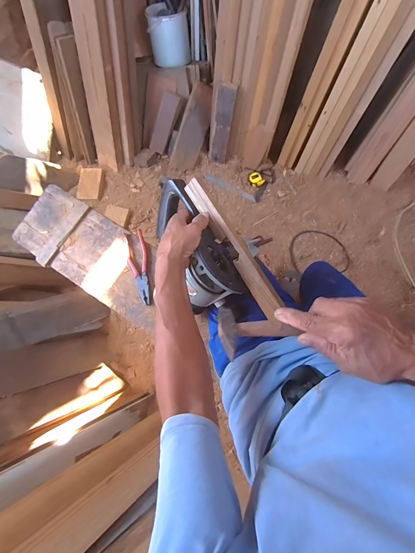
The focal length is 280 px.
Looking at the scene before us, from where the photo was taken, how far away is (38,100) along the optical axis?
49.13 inches

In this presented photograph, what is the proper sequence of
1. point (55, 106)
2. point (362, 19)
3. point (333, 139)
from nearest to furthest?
point (362, 19) → point (333, 139) → point (55, 106)

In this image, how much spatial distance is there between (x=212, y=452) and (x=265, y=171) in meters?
1.281

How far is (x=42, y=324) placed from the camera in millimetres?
966

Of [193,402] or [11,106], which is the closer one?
[193,402]

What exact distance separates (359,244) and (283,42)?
871 millimetres

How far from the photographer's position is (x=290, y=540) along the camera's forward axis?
21.3 centimetres

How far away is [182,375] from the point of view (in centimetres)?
39.9

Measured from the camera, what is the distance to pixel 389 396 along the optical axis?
0.306 metres

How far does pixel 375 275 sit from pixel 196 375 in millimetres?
1140

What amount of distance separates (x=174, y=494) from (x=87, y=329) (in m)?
0.957

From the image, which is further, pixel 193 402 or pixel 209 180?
pixel 209 180

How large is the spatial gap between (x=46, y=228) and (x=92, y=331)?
20.69 inches

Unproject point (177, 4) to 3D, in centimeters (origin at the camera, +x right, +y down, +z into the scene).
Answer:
(-12.6, -116.3, 112.9)

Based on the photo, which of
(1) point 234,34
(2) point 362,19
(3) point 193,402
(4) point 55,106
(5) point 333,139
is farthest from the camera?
(4) point 55,106

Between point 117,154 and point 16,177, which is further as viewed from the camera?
point 117,154

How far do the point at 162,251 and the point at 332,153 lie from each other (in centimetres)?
113.0

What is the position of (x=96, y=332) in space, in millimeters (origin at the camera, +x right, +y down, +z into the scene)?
(-448, 225, 1170)

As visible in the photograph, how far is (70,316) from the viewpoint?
106.7cm

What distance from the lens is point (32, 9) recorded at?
0.967m

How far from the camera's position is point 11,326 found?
2.901ft

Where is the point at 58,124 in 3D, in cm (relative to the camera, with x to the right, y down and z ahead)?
(-71.5, -73.8, 134.0)

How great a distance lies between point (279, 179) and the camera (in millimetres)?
1335
